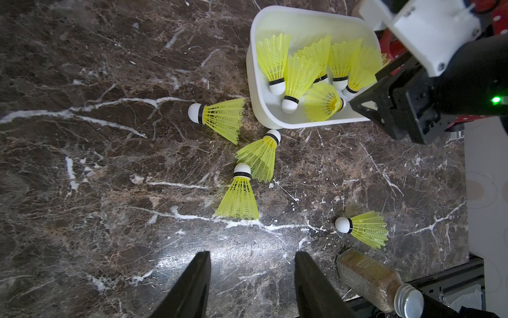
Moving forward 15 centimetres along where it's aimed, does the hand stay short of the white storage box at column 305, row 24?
Yes
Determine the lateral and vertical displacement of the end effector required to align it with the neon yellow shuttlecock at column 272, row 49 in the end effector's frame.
3.1 centimetres to the right / 10.5 centimetres up
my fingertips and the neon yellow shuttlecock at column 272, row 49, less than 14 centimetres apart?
No
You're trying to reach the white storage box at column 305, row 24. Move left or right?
Right
